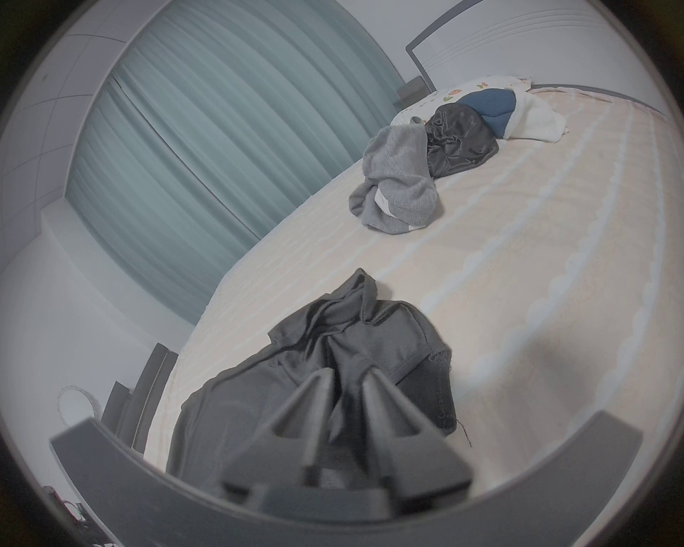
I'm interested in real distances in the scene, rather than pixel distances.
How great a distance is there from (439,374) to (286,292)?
31.1cm

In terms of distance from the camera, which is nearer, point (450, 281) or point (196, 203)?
point (450, 281)

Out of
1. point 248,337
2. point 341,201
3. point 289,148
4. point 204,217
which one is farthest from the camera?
point 204,217

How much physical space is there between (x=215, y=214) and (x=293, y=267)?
135.0 cm

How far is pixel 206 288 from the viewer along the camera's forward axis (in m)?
1.674

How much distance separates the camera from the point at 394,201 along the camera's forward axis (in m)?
0.236

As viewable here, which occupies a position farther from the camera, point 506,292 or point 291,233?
point 291,233

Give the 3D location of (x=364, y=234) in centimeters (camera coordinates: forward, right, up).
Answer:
(31.9, 4.2, 6.9)

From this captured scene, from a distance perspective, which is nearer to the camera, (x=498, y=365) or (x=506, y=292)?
(x=498, y=365)

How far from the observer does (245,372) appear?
0.257 metres

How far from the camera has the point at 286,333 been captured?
0.694ft

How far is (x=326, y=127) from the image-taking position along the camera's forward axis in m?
1.087

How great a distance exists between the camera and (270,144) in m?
1.093

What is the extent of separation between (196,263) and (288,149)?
1343 millimetres

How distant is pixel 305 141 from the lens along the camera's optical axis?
1120mm

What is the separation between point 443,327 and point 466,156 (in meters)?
0.308

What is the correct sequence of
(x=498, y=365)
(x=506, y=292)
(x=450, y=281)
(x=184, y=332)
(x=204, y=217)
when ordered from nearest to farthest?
(x=498, y=365)
(x=506, y=292)
(x=450, y=281)
(x=204, y=217)
(x=184, y=332)

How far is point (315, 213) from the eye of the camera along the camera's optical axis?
65.7 cm

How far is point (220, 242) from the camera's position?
56.41 inches

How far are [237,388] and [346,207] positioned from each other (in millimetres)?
475

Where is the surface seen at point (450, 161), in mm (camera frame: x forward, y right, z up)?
(269, 197, 202)

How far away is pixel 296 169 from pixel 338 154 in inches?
13.08

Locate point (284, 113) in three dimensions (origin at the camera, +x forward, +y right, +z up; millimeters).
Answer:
(986, -391, 1110)
